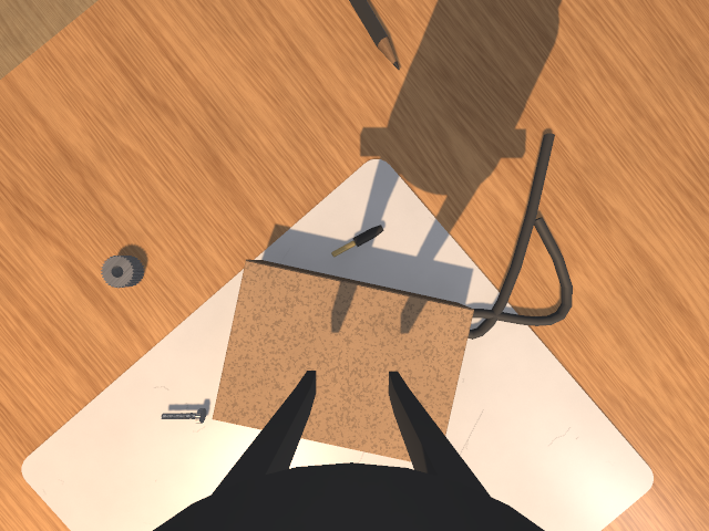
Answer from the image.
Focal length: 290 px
how far is the plug at <360, 239> from the bolt at <197, 415> in real life
(Unit: inches) Answer: approx. 6.5 in
How far is it from the pencil at <374, 29> over to the gear at <116, 271>? (Unit: inches) Answer: approx. 9.5 in
Depth estimate for the bolt at <197, 415>, please. (Unit: inches) Answer: approx. 7.7 in
How far does the box at <342, 353> lie from the point of view of this shot? (Unit: inches) Answer: approx. 6.8 in
